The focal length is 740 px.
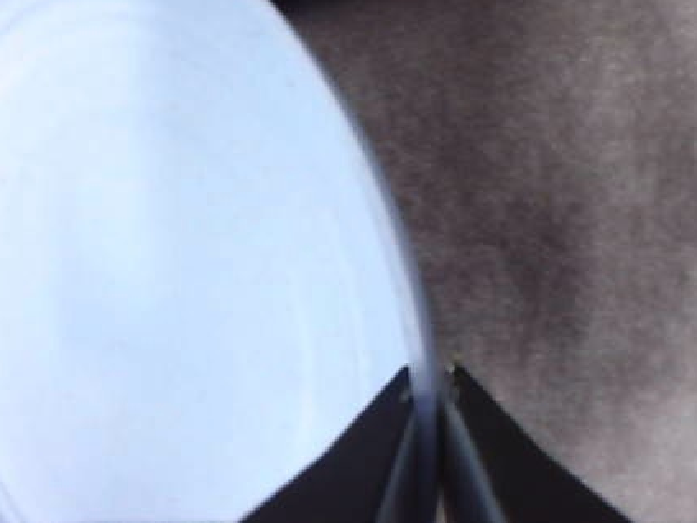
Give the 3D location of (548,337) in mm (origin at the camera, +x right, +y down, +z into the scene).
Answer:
(50, 19, 181)

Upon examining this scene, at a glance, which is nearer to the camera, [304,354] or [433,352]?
[433,352]

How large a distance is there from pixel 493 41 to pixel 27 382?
159 mm

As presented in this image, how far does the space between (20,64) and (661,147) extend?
0.15 metres

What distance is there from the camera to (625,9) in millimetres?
171

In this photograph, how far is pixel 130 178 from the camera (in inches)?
7.28

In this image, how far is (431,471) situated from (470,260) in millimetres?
90

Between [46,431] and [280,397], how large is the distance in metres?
0.09

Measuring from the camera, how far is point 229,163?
6.55 inches

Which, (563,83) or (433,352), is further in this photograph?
(563,83)

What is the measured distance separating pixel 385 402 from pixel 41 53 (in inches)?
5.04

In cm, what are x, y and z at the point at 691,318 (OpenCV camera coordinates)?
(7.6, 1.3, 15.9)

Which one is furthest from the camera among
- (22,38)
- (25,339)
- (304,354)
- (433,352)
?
(25,339)

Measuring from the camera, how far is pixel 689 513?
15.8 cm

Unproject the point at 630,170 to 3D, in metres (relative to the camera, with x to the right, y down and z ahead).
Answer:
(0.067, -0.022, 0.169)

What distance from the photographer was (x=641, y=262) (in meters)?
0.17

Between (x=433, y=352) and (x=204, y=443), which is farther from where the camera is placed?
(x=204, y=443)

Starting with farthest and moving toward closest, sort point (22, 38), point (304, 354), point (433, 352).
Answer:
point (22, 38), point (304, 354), point (433, 352)

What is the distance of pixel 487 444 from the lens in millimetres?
98

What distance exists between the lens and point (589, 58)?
177mm

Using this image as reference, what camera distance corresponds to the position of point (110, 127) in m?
0.18

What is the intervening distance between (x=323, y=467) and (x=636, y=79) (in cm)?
12.4

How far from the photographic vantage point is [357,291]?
15.2 cm
